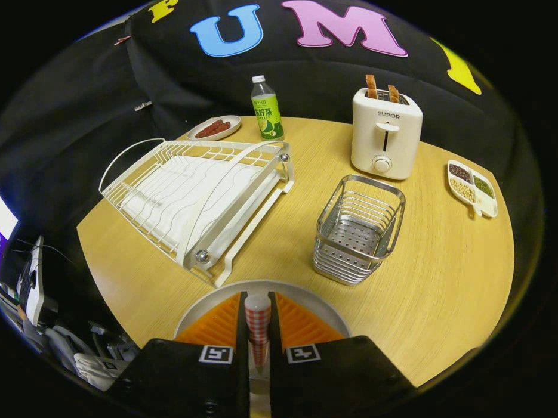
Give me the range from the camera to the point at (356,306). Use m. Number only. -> 0.193
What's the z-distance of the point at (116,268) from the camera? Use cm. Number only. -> 26.5
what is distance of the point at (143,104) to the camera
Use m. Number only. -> 0.728
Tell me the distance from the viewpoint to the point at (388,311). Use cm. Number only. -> 17.9
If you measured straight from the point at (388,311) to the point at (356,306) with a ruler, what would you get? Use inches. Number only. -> 1.8
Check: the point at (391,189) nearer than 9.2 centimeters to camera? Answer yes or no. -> no
